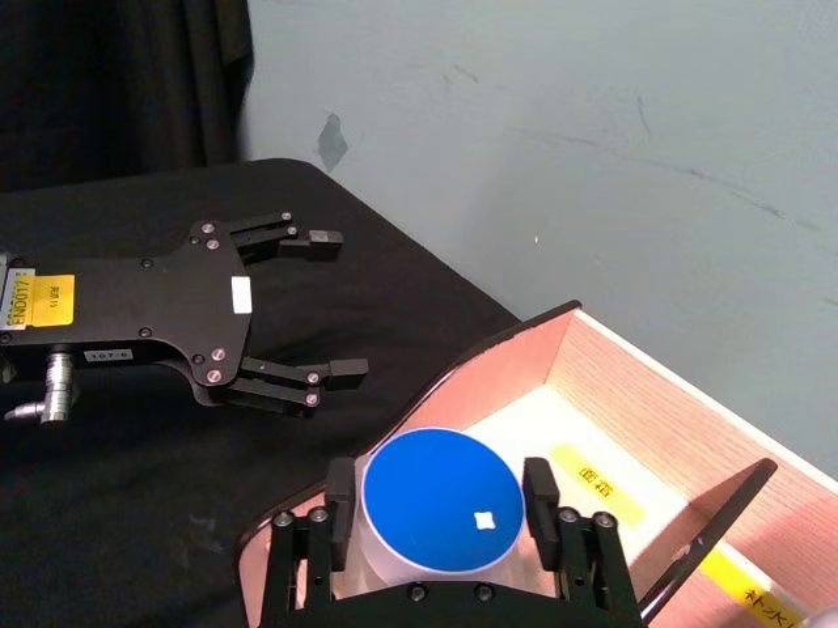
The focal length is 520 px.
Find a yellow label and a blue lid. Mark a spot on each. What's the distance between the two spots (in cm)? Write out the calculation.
Yellow label: at (592, 479), depth ≈ 24.8 cm
Blue lid: at (443, 499), depth ≈ 14.4 cm
Difference across the image ≈ 8.3 cm
Depth difference = 24.8 − 14.4 = 10.4 cm
Total distance = √(difference across the image² + depth difference²) = √(8.3² + 10.4²) = 13.3 cm
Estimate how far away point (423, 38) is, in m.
0.48
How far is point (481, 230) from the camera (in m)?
0.50
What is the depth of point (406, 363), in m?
0.42
